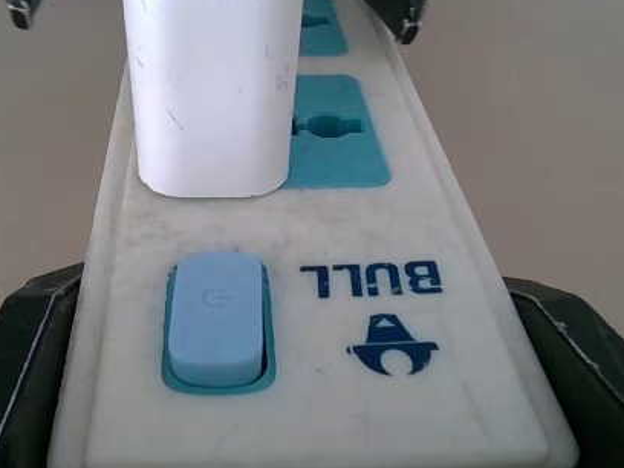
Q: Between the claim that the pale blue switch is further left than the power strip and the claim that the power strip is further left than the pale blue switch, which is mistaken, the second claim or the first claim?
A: the second claim
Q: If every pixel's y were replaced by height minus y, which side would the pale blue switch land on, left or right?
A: left
